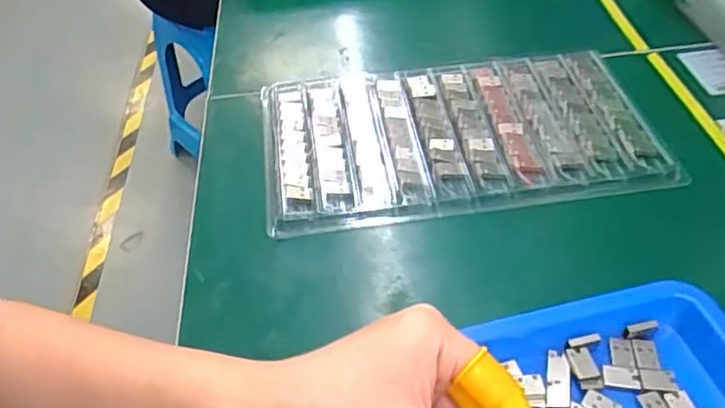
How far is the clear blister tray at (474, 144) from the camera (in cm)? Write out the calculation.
Opposite edges: (266, 214), (679, 163)
True size ≈ 32.6 cm
Size in the image = √((679 − 266)² + (214 − 163)²) = 416 px
Focal length ≈ 620 px
Depth = focal length × true size / size in the image = 620 × 32.6 / 416 = 48.6 cm
